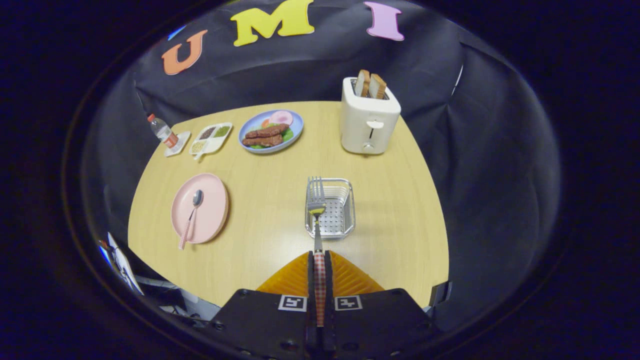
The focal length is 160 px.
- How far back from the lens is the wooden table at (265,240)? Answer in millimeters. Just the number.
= 297
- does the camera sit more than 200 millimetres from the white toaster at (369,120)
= Yes.
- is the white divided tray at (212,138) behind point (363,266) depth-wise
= Yes.
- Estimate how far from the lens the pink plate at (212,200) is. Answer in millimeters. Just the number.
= 334
